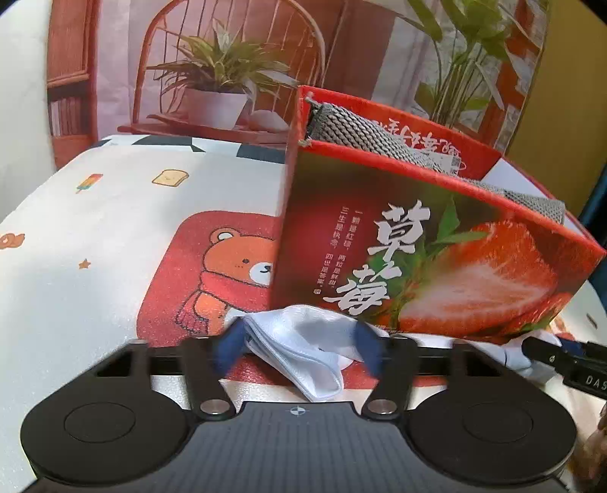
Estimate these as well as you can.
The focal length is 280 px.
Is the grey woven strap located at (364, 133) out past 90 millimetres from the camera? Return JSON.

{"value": true}

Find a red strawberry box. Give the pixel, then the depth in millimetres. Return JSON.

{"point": [436, 257], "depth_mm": 152}

